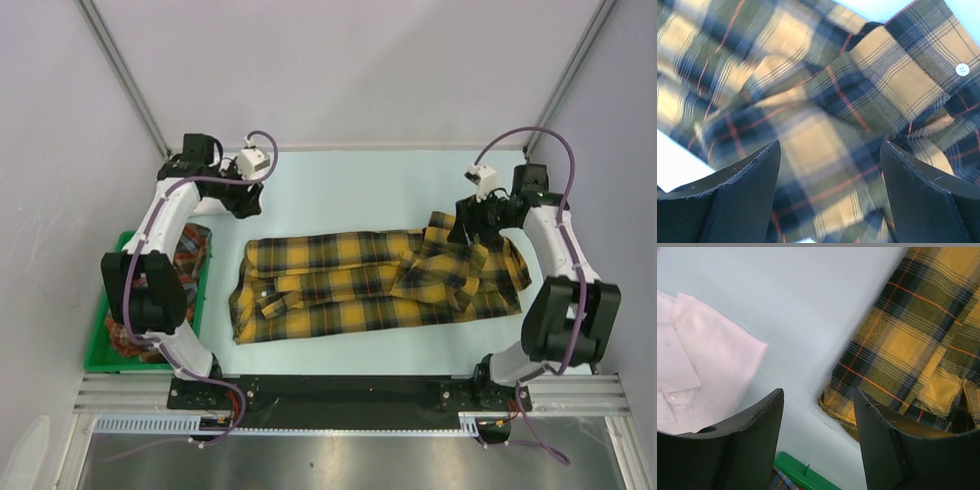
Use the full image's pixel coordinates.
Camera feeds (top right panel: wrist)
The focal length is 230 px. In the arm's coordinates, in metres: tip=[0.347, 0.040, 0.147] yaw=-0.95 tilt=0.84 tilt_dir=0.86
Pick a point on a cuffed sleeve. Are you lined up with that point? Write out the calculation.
Cuffed sleeve: at (917, 66)
Where the gripper would land, going straight down: (855, 123)
Gap right in the picture ~ 0.063 m
Gap up in the picture ~ 0.061 m
Picture right, in the arm's axes = (cos(yaw), sin(yaw)) = (cos(-0.95), sin(-0.95)) = (0.582, -0.813)
Picture up, in the arm's axes = (-sin(yaw), cos(yaw)) = (0.813, 0.582)
Move = gap right * picture right + gap up * picture up = 0.063 * (0.582, -0.813) + 0.061 * (0.813, 0.582) = (0.086, -0.016) m
Target = tip + move = (0.347, 0.040) + (0.086, -0.016) = (0.433, 0.024) m
Length of the move = sqrt(0.086**2 + (-0.016)**2) = 0.087 m
Lined up (within 0.02 m)? 0.087 >= 0.02, so no
